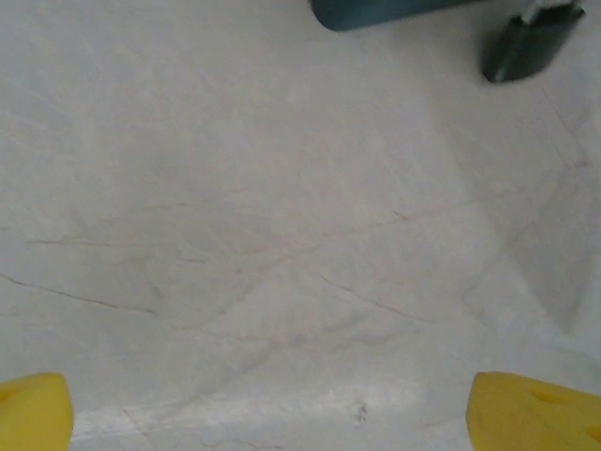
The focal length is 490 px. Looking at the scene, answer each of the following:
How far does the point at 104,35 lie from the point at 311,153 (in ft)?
0.304

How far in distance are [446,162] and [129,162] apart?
136mm

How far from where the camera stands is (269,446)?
21.4 cm

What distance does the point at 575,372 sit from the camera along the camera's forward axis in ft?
0.831

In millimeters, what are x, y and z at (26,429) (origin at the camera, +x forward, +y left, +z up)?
(75, 44, -33)

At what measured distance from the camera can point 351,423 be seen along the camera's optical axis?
22.3 cm

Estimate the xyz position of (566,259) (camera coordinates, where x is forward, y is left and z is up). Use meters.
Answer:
(0.244, -0.129, -0.016)

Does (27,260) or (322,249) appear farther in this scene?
(322,249)

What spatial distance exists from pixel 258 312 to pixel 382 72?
11.5 cm

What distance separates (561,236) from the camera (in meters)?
0.242

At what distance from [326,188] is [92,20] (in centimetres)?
11.3

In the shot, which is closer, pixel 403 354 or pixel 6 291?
pixel 6 291

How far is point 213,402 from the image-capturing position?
0.672 ft

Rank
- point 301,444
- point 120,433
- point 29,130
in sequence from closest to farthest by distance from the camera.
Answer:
1. point 29,130
2. point 120,433
3. point 301,444

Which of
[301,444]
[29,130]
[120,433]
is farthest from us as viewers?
[301,444]

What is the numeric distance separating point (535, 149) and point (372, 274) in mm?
98

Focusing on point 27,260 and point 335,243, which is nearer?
point 27,260

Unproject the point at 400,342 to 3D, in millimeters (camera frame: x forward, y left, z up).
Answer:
(225, -45, -53)

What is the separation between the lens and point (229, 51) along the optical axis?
19.0 centimetres

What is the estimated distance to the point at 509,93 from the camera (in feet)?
0.739

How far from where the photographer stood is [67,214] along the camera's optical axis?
0.180m

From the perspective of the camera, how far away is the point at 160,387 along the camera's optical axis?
0.198m

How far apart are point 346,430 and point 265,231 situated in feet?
0.325
